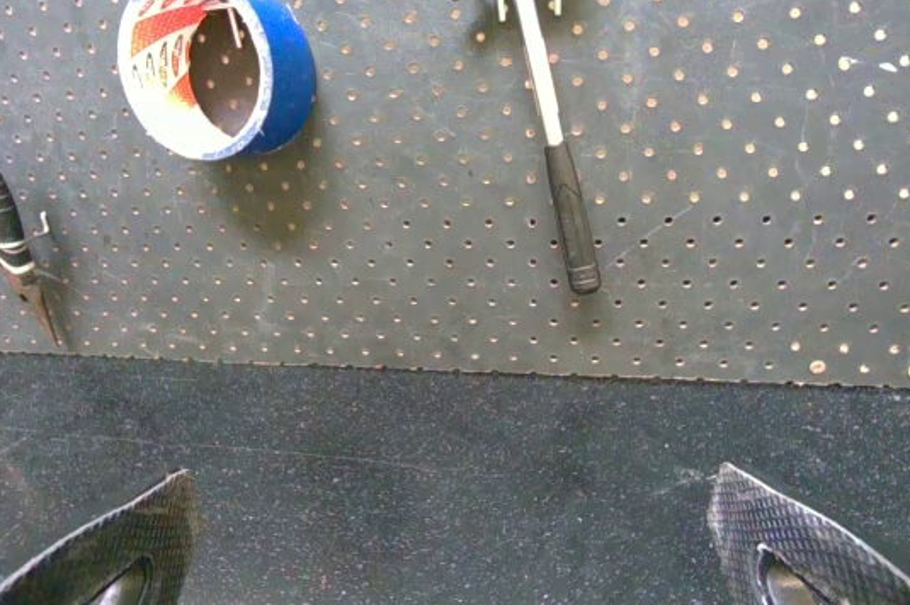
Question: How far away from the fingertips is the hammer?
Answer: 24.6 cm.

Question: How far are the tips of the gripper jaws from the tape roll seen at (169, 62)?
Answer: 31.5 cm.

